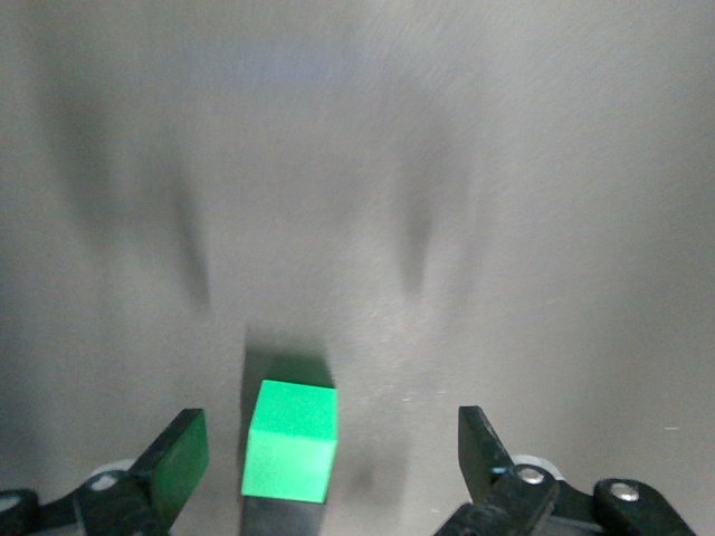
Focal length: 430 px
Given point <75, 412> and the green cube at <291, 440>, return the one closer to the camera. The green cube at <291, 440>
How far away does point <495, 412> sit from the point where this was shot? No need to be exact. 22 centimetres
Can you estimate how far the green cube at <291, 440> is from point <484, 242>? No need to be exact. 11 centimetres
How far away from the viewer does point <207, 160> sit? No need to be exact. 17 centimetres
